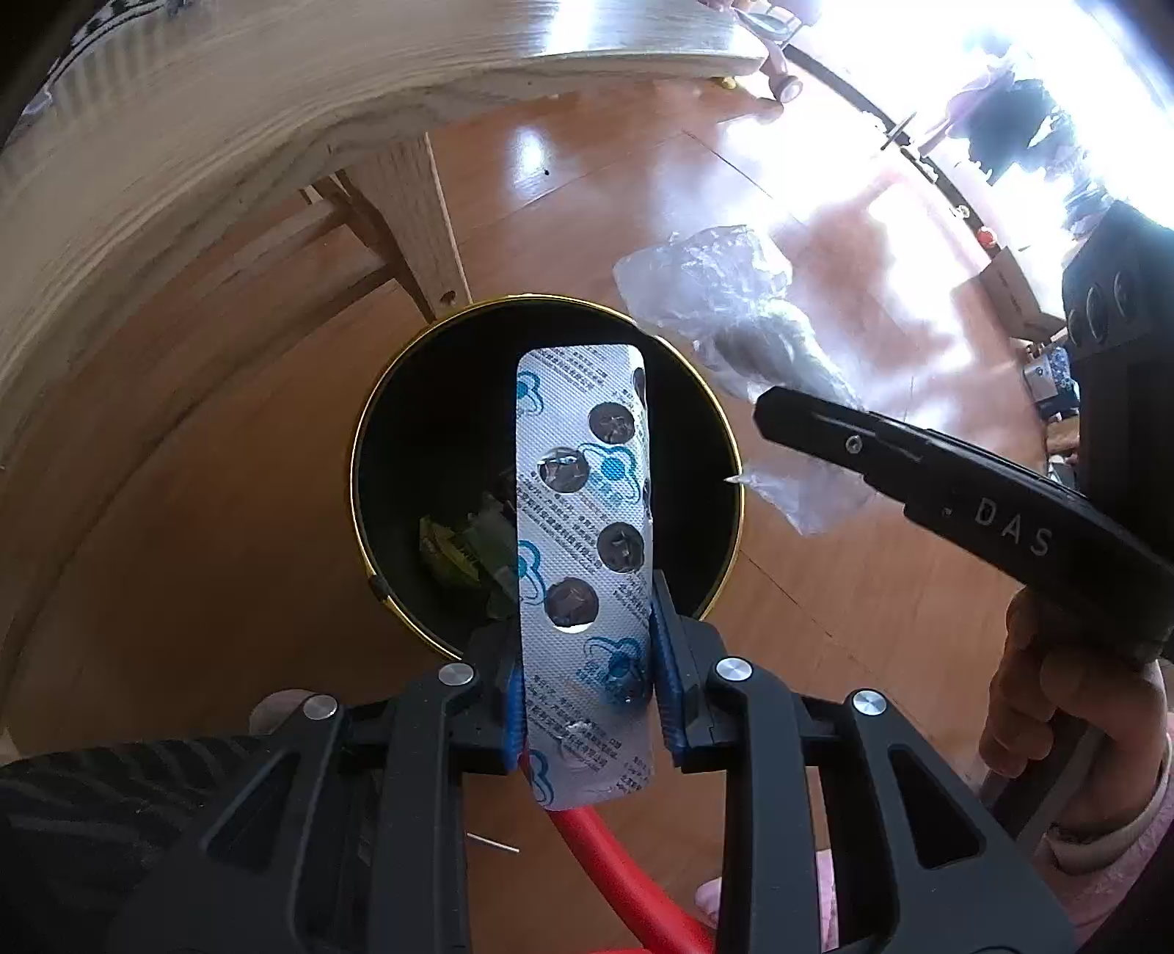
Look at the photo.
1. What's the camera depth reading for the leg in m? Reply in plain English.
The camera sees the leg at a depth of 0.216 m.
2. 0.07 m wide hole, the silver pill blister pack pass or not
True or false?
true
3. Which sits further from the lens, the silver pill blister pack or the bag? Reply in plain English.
Between the bag and the silver pill blister pack, the object deeper in the scene is the bag.
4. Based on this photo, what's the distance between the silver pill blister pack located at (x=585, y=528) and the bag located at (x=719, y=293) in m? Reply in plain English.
The distance separating the silver pill blister pack and the bag is roughly 0.114 m.
